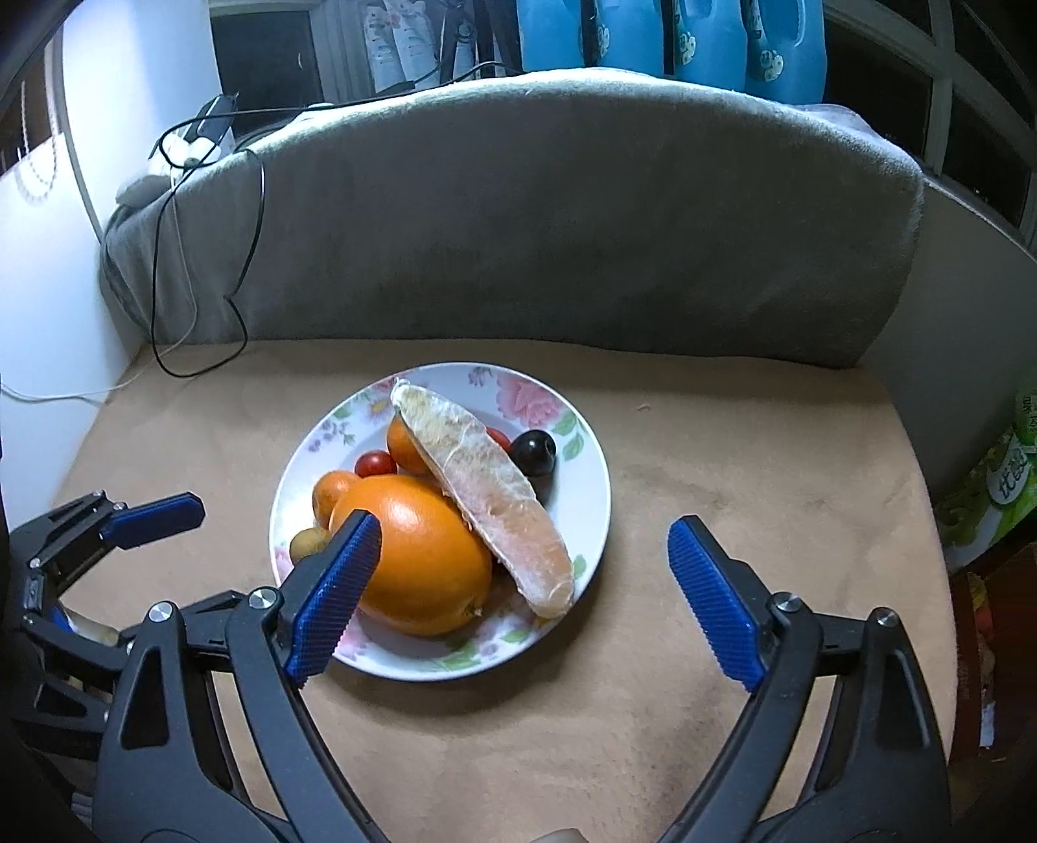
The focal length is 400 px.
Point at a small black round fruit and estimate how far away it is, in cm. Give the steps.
Location: (535, 449)
Opposite edges: (520, 434), (551, 472)
Size in the image = √((551 - 520)² + (472 - 434)²) = 49 px
Real size ≈ 2.3 cm
Depth = focal length · real size / size in the image = 400 · 2.3 / 49 = 18.8 cm
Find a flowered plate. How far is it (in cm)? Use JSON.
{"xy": [512, 402], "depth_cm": 22.8}
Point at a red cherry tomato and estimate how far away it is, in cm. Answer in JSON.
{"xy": [376, 460], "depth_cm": 21.1}
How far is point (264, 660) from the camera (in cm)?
5.0
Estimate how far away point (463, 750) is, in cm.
12.4
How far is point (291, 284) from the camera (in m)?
0.290
